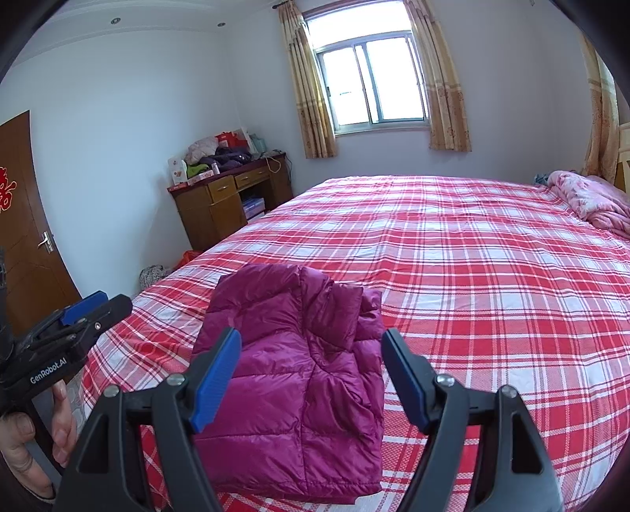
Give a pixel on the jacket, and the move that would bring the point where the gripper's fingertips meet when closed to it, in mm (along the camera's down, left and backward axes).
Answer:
[299, 378], offset (67, 8, -83)

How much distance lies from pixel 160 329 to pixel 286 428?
39.7cm

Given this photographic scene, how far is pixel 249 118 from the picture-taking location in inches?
96.03

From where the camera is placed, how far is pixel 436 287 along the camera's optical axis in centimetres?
40.3

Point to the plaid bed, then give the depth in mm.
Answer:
(473, 256), 448 mm

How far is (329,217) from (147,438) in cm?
80.8

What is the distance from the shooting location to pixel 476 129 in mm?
1411

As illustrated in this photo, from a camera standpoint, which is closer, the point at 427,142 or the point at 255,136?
the point at 427,142

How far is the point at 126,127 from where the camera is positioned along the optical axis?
139.9 cm

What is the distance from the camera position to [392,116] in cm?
184.1

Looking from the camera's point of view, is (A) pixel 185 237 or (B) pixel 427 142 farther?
(A) pixel 185 237

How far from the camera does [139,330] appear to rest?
0.43 metres

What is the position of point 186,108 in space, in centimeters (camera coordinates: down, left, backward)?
(-165.3, 124.4, -184.5)

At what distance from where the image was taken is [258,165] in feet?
7.13

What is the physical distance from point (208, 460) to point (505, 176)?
2440 millimetres

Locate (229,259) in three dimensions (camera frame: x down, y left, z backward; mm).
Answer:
(-27, 223, -674)

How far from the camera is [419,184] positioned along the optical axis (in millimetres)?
1072

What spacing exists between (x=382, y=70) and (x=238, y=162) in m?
1.64

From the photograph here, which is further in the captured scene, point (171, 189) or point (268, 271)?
point (171, 189)
